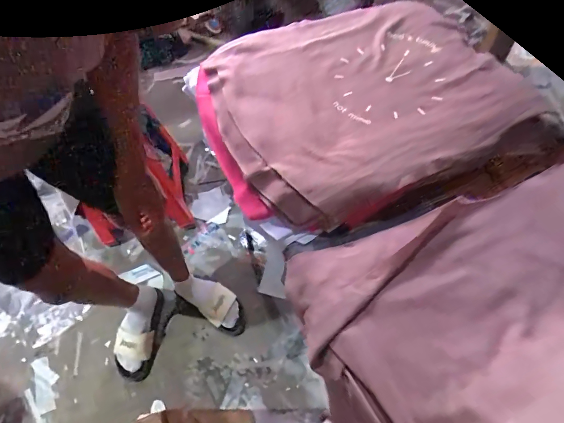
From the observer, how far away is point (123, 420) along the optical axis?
1.007m

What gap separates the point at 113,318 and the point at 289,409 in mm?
624

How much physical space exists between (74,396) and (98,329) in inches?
7.66

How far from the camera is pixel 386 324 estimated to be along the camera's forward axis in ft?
1.312

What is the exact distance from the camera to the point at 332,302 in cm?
41.2

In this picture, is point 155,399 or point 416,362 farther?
point 155,399

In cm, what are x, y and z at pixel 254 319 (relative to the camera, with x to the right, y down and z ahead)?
(-9.3, 35.2, 115.5)

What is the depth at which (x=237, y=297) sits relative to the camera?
116.9 centimetres

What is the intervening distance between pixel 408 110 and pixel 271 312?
835mm

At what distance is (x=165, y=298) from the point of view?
1195 mm

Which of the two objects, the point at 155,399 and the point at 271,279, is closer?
the point at 271,279

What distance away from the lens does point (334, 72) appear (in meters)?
0.560

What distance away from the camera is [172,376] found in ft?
3.545

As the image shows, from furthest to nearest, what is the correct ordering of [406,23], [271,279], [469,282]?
[406,23] > [271,279] > [469,282]

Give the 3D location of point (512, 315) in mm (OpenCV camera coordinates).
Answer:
(272, 123, 423)

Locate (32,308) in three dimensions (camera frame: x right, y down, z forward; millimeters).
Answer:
(-853, 332, 1184)

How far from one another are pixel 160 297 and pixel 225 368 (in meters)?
0.320

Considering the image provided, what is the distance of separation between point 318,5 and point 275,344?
5.658 feet

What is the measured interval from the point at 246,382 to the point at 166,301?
0.379 meters

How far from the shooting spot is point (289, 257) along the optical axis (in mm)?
446

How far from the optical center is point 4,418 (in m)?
1.039

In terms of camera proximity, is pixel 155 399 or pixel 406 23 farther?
pixel 155 399

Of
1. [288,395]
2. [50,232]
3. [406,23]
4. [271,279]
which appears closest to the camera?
[271,279]
